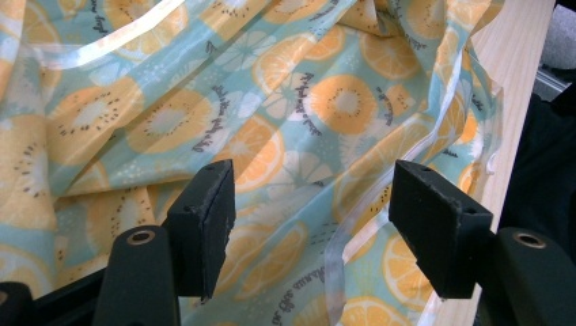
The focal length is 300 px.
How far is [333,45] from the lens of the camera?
22.1 cm

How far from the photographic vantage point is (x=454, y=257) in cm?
7.2

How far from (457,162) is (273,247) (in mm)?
149

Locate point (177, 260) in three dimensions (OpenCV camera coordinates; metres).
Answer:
(-0.027, 0.024, 0.071)

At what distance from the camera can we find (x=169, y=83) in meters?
0.15

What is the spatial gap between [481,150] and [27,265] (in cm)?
25.3

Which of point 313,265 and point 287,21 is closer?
point 313,265

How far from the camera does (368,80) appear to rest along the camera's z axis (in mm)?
215

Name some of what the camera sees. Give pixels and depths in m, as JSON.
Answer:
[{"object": "cloth", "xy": [326, 95], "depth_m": 0.203}]

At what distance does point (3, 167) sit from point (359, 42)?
221 millimetres

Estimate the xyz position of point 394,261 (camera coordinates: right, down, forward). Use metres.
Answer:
(0.061, 0.056, 0.168)

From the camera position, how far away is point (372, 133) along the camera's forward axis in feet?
0.65

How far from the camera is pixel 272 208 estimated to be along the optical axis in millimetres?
167

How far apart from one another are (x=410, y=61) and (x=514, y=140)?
9.7 cm

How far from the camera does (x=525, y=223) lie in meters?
0.23

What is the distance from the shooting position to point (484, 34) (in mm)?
262

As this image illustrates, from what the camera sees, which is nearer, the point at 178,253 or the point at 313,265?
the point at 178,253

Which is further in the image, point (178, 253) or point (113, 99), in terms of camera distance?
point (113, 99)
